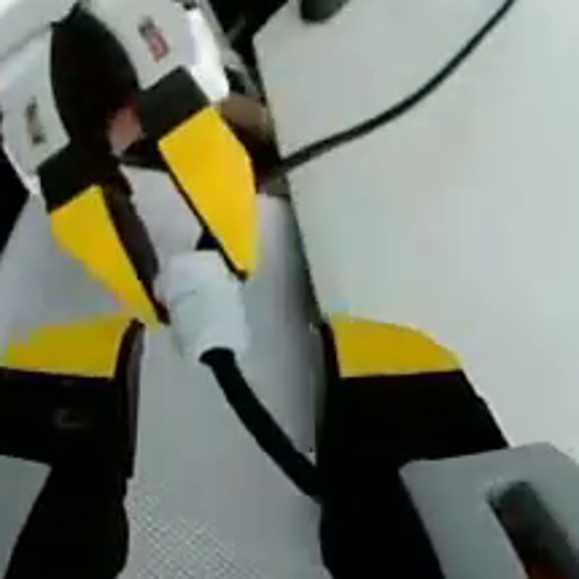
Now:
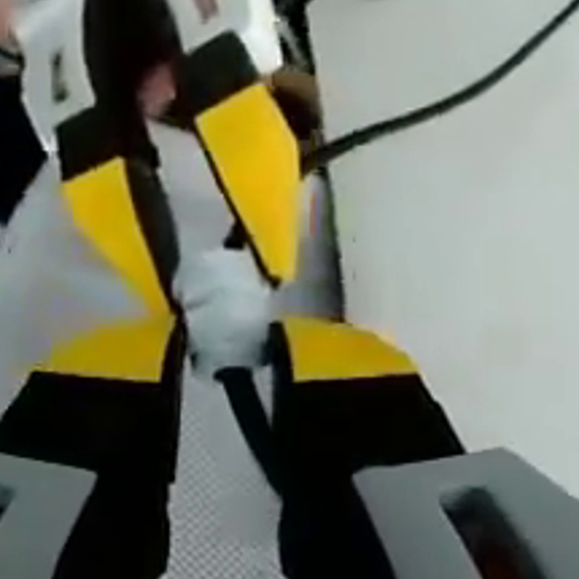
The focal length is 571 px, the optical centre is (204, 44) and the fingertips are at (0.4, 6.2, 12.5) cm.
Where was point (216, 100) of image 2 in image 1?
[173, 126]
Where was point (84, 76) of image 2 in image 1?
[57, 120]
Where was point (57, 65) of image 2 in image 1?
[32, 114]
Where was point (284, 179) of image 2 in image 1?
[241, 188]
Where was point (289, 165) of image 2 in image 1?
[245, 176]
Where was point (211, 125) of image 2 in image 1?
[172, 147]
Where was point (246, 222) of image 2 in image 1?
[212, 227]
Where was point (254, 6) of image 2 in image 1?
[201, 45]
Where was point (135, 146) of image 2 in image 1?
[109, 176]
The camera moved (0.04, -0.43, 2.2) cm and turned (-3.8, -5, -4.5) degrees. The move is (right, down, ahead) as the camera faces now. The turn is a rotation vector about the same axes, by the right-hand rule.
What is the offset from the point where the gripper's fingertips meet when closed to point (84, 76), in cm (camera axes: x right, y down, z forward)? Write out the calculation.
Same point in image 1: (57, 120)
Lens distortion: too large to triangulate
Depth by eye ~ 17.1 cm
Right of the camera = (x - centre x) * depth / focal length = (84 - 204) * 17.1 / 571 = -3.6 cm
Down from the camera = (y - centre y) * depth / focal length = (76 - 44) * 17.1 / 571 = 1.0 cm
Offset = (right, down, depth) - fingertips = (-3.6, 1.0, 17.1) - (0.4, 6.2, 12.5) = (-4.0, -5.2, 4.6) cm
Between the fingers? no
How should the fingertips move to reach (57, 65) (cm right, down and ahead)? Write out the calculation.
Same point in image 1: (32, 114)
Lens distortion: too large to triangulate
Depth by eye ~ 17.7 cm
Right of the camera ~ -4.7 cm
Down from the camera ~ 0.7 cm
Offset = (right, down, depth) - fingertips = (-4.7, 0.7, 17.7) - (0.4, 6.2, 12.5) = (-5.1, -5.5, 5.2) cm
Between the fingers? no
